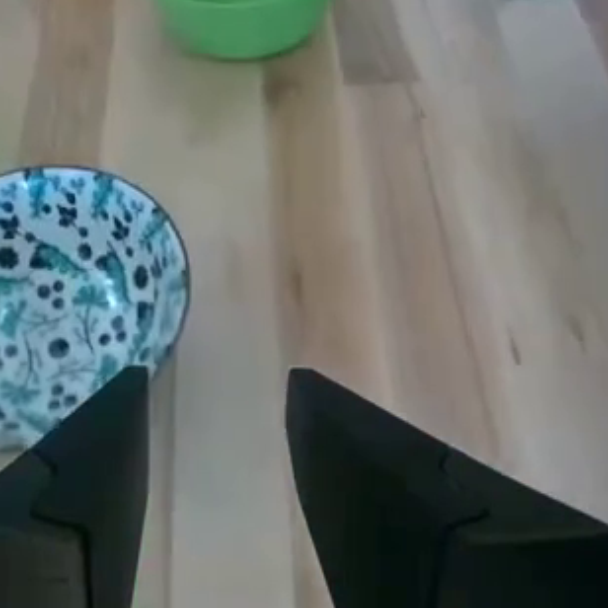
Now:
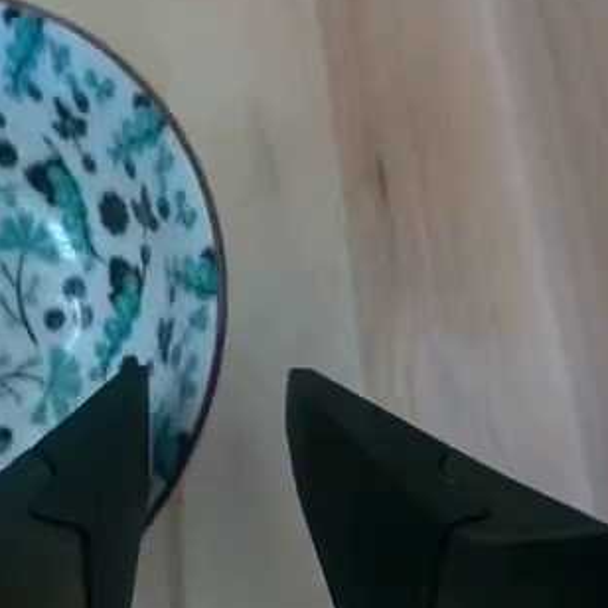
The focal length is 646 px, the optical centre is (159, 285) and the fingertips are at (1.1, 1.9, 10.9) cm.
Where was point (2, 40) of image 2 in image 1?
[92, 189]
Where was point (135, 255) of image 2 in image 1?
[151, 297]
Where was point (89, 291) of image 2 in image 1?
[125, 322]
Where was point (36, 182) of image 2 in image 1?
[100, 266]
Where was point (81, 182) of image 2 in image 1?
[125, 263]
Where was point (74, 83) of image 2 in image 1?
[125, 208]
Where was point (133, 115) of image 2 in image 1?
[151, 218]
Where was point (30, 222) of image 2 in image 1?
[95, 288]
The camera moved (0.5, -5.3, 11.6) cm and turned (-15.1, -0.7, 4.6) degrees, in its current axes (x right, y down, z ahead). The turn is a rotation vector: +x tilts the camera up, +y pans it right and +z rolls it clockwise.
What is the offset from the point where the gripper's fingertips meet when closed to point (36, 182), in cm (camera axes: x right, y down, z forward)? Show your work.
Match in image 1: (100, 266)
Lens distortion: small
With the camera's turn undone = (100, 266) rotated by (15.1, 0.7, -4.6) degrees = (97, 95)
Disparity in y = 95 - 182 = -87 px
Pixels from centre = 95 - 285 = -190 px
Depth = (focal length * move down - pixels from centre * move ahead) / disparity = (646 * (-5.3) - (-190) * 11.6) / (-87) = (-3423.8 - (-2204)) / (-87) = -1219.8 / (-87) = 14.0 cm
Right of the camera = (x - centre x) * depth / focal length = (36 - 159) * 14.0 / 646 = -2.7 cm
Down from the camera = (y - centre y) * depth / focal length = (182 - 285) * 14.0 / 646 = -2.2 cm
From the fingertips = (right, down, depth) - fingertips = (-2.7, -2.2, 14.0) - (1.1, 1.9, 10.9) = (-3.8, -4.1, 3.1) cm
If I closed now, would that point be between the fingertips? no
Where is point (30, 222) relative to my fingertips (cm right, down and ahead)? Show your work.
Match in image 1: (95, 288)
Lens distortion: small
With the camera's turn undone = (95, 288) rotated by (15.1, 0.7, -4.6) degrees = (94, 119)
Disparity in y = 119 - 222 = -103 px
Pixels from centre = 119 - 285 = -166 px
Depth = (focal length * move down - pixels from centre * move ahead) / disparity = (646 * (-5.3) - (-166) * 11.6) / (-103) = (-3423.8 - (-1925.6)) / (-103) = -1498.2 / (-103) = 14.5 cm
Right of the camera = (x - centre x) * depth / focal length = (30 - 159) * 14.5 / 646 = -2.9 cm
Down from the camera = (y - centre y) * depth / focal length = (222 - 285) * 14.5 / 646 = -1.4 cm
From the fingertips = (right, down, depth) - fingertips = (-2.9, -1.4, 14.5) - (1.1, 1.9, 10.9) = (-4.0, -3.3, 3.6) cm
If I closed now, would that point be between the fingertips? no
